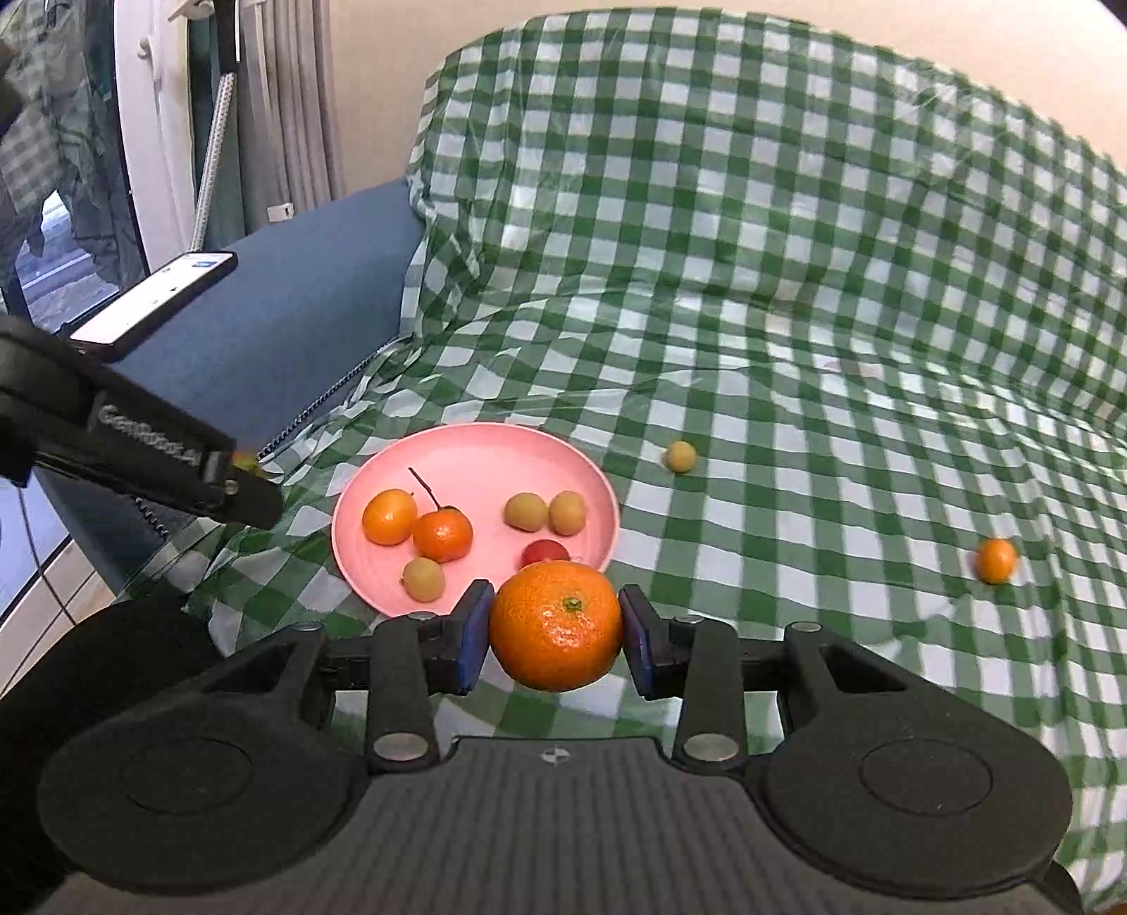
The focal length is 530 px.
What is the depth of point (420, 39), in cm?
73.0
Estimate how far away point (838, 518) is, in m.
0.400
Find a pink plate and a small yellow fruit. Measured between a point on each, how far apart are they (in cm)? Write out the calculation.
Pink plate: at (475, 465), depth ≈ 42.5 cm
Small yellow fruit: at (569, 509), depth ≈ 37.0 cm
Offset in the image plane ≈ 8.1 cm
Depth offset = 42.5 − 37.0 = 5.5 cm
Straight-line distance = √(offset in the image plane² + depth offset²) = √(8.1² + 5.5²) = 9.8 cm
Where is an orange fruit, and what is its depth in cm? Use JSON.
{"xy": [553, 617], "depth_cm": 12.2}
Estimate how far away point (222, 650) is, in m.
0.284
